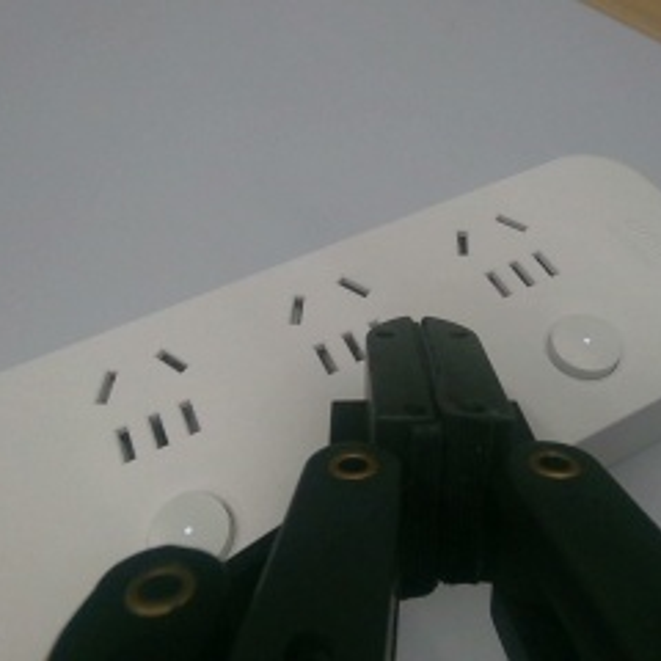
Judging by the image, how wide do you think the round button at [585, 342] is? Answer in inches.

approximately 0.6 inches

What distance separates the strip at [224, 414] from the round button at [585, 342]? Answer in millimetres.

approximately 74 millimetres

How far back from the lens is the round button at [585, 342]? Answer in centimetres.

approximately 12.3 centimetres

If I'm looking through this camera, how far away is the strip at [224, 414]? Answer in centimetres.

approximately 11.7 centimetres

